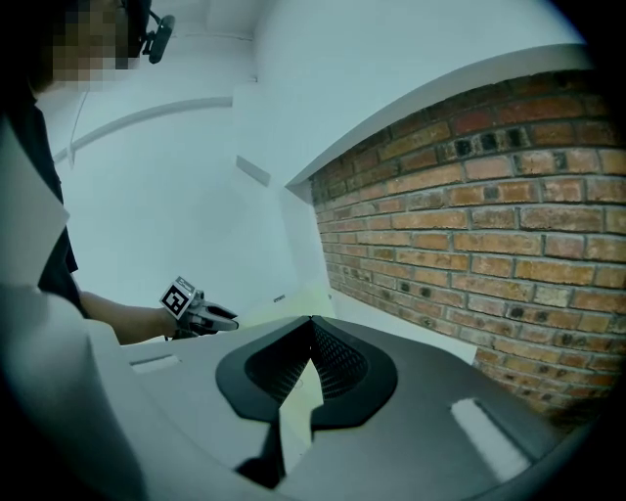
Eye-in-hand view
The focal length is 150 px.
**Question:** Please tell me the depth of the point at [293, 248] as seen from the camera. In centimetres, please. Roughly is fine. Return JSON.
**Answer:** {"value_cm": 84}

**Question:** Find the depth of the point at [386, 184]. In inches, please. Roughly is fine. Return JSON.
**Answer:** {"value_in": 17}

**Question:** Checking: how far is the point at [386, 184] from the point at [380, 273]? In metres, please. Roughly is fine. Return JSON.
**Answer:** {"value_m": 0.34}

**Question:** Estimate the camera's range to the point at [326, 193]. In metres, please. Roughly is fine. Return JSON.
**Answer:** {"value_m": 0.73}

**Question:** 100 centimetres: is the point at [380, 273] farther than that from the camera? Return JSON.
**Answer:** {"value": false}

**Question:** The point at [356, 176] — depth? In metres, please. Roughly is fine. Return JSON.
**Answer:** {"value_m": 0.54}

